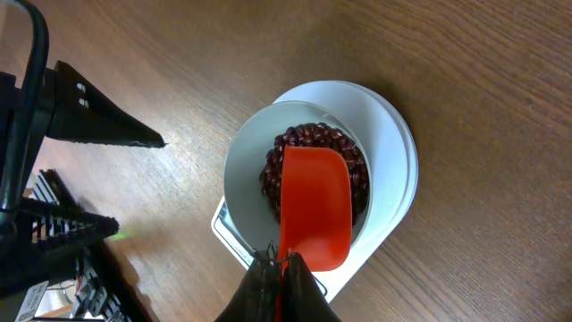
the spot at column 135, row 106 rearward offset from the spot at column 413, row 114:
191 millimeters
estimated depth of the spot at column 195, row 271:
382 millimeters
the spot at column 382, row 190 vs the spot at column 176, row 154 farther:
the spot at column 176, row 154
